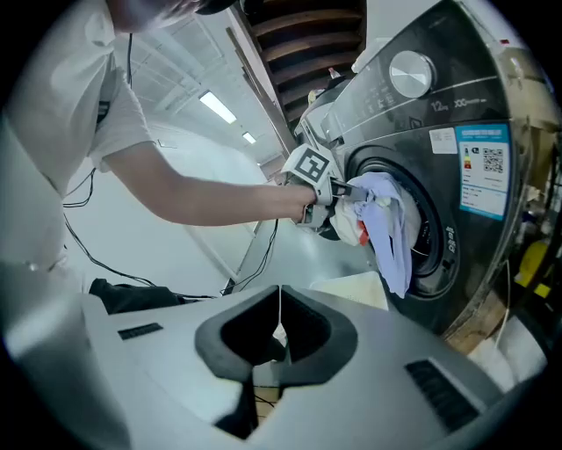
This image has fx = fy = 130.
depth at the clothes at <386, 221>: 9.5 in
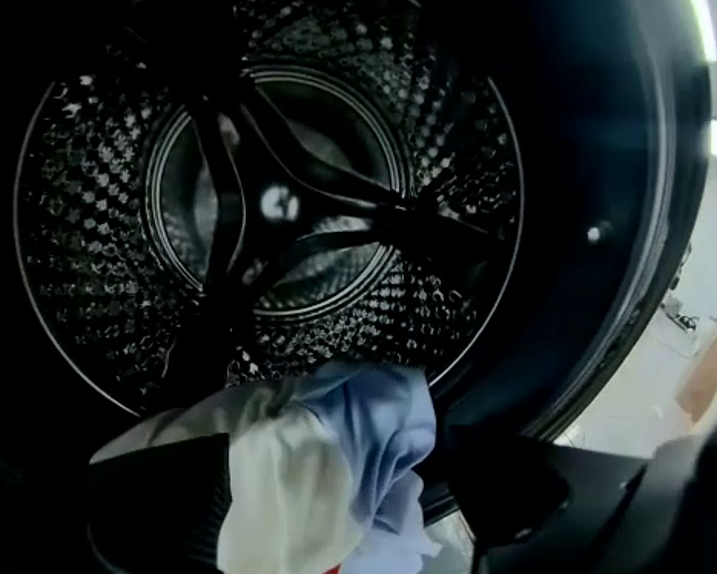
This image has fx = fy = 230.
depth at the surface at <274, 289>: 19.1 in
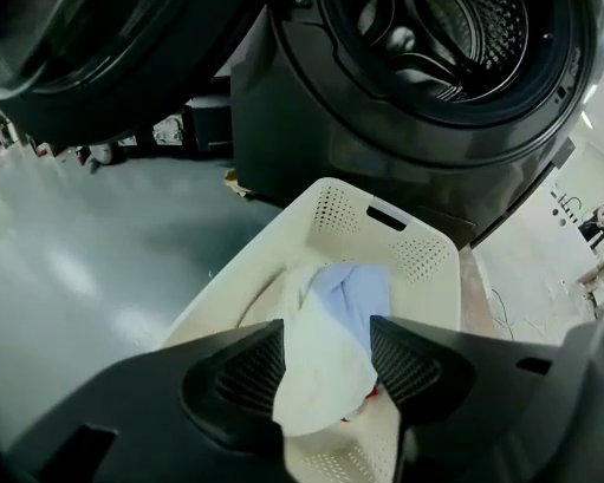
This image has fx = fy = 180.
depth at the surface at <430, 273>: 10.6 in
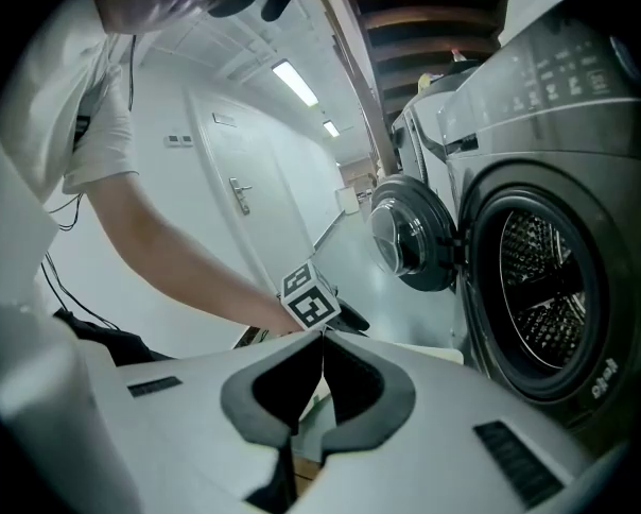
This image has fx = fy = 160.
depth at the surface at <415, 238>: 18.3 in
